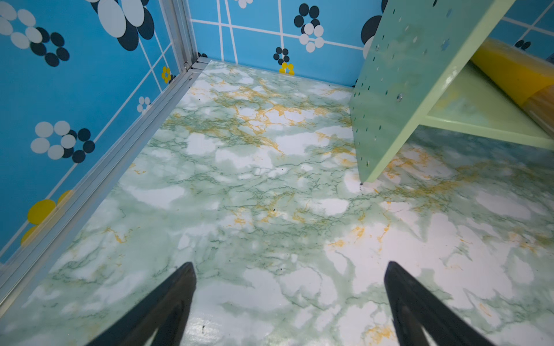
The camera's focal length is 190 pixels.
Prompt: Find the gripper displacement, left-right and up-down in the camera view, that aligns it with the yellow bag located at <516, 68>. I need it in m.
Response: right: 0.278, up: 0.075

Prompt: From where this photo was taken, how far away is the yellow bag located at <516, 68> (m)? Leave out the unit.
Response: 0.234

